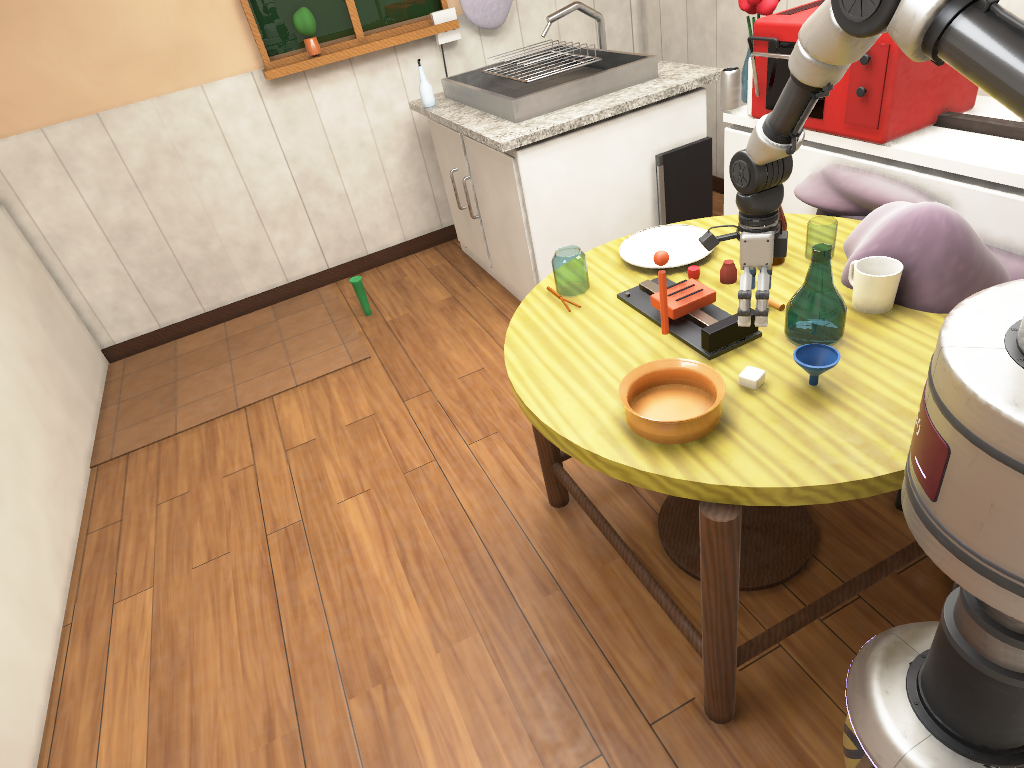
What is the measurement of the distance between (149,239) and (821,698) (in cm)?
359.4

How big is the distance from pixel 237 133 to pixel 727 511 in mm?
3256

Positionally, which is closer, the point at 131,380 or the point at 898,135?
the point at 898,135

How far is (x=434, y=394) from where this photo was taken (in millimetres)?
2743

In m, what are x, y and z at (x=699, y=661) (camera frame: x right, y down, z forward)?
(0.470, 0.696, 1.593)

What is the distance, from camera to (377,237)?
3.893 m

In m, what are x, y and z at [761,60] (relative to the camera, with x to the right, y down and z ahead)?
(0.784, -1.017, 1.997)

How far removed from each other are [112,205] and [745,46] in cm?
334.5

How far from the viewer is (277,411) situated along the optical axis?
2868mm

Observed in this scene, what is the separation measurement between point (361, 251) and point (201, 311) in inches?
38.65

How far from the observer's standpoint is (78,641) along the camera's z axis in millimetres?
2021

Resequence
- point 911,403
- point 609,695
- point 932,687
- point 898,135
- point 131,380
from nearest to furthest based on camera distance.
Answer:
1. point 932,687
2. point 911,403
3. point 609,695
4. point 898,135
5. point 131,380

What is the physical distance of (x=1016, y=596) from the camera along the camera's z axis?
69.0 cm

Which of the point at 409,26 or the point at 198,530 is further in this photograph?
the point at 409,26

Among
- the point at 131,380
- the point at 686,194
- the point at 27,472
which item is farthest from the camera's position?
the point at 131,380

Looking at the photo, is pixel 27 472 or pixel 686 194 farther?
pixel 686 194

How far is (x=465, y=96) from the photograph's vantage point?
3.069 meters

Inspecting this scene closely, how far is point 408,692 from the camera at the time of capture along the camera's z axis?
1.673 meters

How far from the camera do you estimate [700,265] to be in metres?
1.670

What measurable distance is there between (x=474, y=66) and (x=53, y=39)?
6.655 feet

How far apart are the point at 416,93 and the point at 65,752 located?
3305 mm

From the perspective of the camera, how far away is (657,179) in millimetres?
2862

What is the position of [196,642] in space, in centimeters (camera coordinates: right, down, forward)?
(-95.9, 78.6, 193.1)
